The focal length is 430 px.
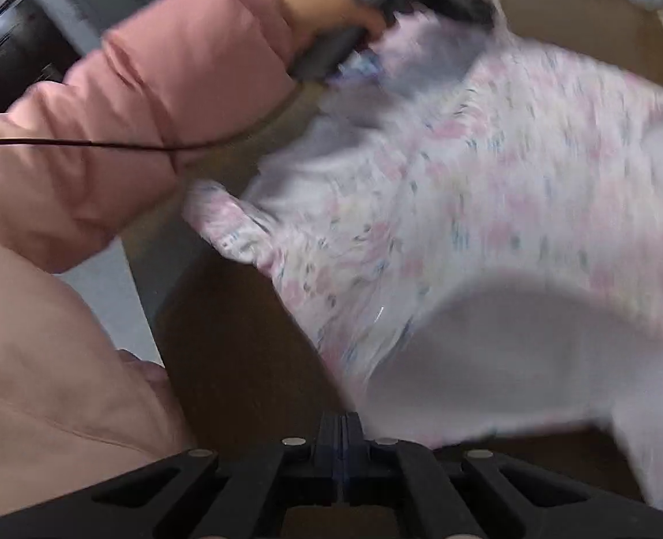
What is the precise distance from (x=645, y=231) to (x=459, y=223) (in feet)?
0.383

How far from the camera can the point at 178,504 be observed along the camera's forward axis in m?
0.063

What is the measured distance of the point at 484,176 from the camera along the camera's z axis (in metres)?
0.278

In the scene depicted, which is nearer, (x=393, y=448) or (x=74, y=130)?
(x=393, y=448)

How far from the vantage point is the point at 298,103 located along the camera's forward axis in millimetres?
488

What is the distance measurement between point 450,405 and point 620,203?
0.161 metres

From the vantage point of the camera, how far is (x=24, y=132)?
0.252 metres

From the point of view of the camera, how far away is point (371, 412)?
21.3 cm

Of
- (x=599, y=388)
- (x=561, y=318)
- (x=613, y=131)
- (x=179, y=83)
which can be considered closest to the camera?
(x=599, y=388)

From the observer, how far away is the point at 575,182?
0.802 ft

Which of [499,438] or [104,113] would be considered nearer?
[499,438]

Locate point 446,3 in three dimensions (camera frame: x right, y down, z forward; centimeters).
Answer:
(9.5, -23.0, 30.8)

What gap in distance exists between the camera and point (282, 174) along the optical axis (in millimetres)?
384

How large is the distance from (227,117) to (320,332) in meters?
0.202

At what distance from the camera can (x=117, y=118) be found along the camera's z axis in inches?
11.20

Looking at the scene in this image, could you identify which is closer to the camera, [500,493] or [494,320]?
[500,493]

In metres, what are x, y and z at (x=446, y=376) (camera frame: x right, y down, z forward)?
(0.059, 0.054, 0.210)

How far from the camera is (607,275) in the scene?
195 millimetres

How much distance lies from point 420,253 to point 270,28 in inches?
8.55

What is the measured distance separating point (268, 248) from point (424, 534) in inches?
11.11

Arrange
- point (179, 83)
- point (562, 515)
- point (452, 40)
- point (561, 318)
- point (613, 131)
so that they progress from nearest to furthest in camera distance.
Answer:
1. point (562, 515)
2. point (561, 318)
3. point (613, 131)
4. point (179, 83)
5. point (452, 40)

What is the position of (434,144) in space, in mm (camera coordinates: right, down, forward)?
(78, -98, 317)

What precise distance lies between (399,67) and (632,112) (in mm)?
228
